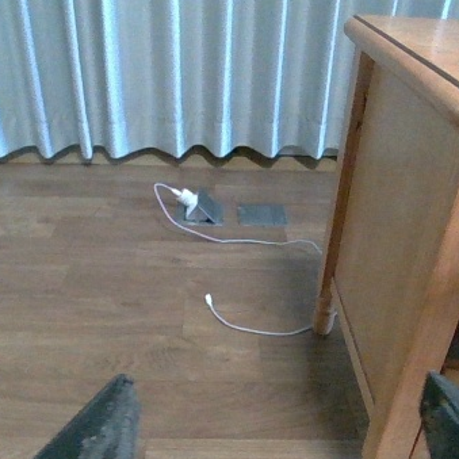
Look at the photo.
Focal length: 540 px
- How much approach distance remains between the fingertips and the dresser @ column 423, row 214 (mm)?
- The along-axis distance from the fingertips to the dresser @ column 423, row 214 works out to 369 mm.
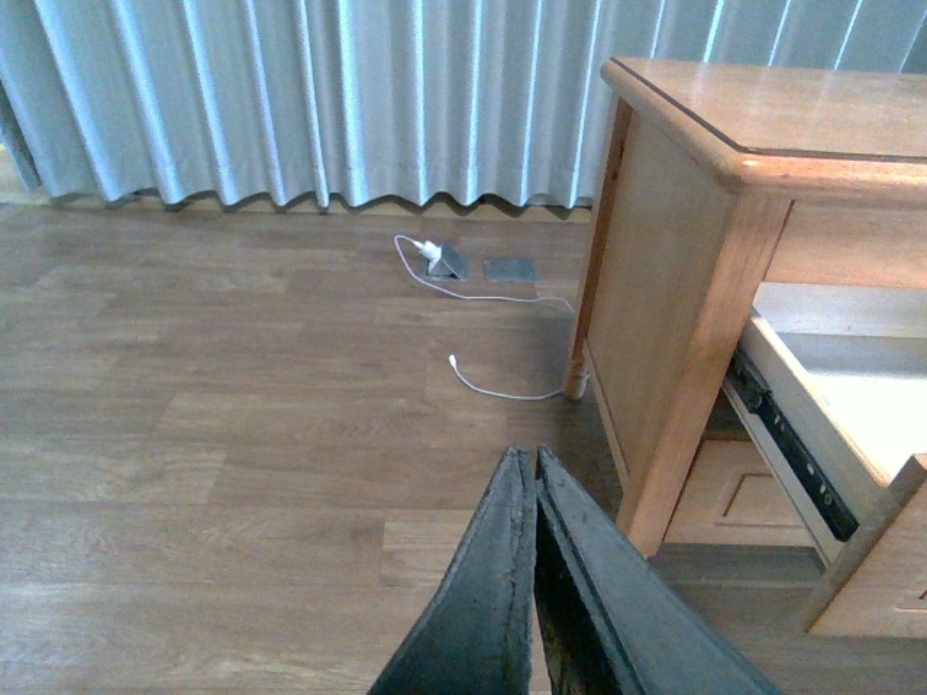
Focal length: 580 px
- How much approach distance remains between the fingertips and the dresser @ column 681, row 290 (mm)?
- The along-axis distance from the fingertips to the dresser @ column 681, row 290 works out to 365 mm.
